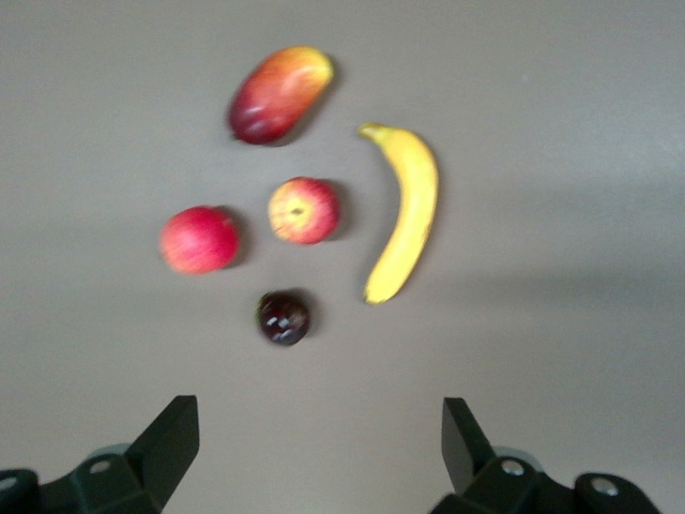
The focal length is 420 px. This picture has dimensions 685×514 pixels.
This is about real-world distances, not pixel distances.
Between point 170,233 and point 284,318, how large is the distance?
148mm

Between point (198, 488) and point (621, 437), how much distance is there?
20.98 inches

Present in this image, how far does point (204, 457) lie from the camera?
557mm

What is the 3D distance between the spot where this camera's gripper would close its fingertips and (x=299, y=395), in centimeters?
36.7

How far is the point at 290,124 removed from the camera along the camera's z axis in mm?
425

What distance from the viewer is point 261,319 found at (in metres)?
0.453

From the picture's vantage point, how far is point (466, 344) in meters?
0.463

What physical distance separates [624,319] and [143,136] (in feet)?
1.881

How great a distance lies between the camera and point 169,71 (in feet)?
1.545

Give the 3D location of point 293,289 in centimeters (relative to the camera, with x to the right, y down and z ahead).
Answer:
(-6.1, 3.3, 49.0)

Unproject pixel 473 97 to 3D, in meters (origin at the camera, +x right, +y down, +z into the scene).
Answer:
(0.129, -0.165, 0.417)

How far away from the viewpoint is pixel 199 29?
45.6cm

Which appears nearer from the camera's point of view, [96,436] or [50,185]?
[50,185]

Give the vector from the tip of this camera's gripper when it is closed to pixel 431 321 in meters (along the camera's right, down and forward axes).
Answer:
(0.107, 0.005, 0.301)

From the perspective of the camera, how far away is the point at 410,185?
0.410 m

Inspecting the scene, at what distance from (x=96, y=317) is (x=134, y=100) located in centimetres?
28.5

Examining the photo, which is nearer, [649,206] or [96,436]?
[649,206]

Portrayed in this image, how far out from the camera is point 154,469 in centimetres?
11.7

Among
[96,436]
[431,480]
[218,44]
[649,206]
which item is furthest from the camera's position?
[96,436]

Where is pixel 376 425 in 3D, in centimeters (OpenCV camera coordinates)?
(3.7, 19.8, 50.1)

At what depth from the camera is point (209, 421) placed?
21.48 inches

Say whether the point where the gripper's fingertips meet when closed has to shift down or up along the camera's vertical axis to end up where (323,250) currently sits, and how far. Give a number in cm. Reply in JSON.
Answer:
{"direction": "up", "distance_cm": 7.5}

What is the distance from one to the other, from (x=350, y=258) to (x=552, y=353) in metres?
0.243

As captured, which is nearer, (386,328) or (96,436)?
(386,328)

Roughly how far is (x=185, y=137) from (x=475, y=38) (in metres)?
0.333

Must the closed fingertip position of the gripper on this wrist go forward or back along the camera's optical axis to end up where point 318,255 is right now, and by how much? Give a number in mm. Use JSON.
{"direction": "forward", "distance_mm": 313}

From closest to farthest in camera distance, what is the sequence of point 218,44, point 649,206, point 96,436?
point 649,206 → point 218,44 → point 96,436
